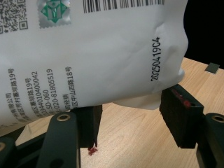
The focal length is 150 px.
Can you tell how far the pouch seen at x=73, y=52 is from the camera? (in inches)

The distance from the camera to the pouch seen at x=73, y=52 is 2.3 inches.

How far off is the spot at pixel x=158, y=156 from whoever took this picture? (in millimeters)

Looking through the camera, the spot at pixel x=158, y=156 is about 166 millimeters away.

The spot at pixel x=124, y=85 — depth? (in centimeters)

The range from the camera to the spot at pixel x=124, y=85 is 6.2 centimeters.

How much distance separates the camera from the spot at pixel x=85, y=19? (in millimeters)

Looking through the camera, the spot at pixel x=85, y=19 is about 56 millimeters away.

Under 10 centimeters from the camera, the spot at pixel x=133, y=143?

No.

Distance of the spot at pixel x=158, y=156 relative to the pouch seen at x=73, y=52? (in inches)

The pouch seen at x=73, y=52 and the spot at pixel x=158, y=156 sit about 6.2 inches from each other.

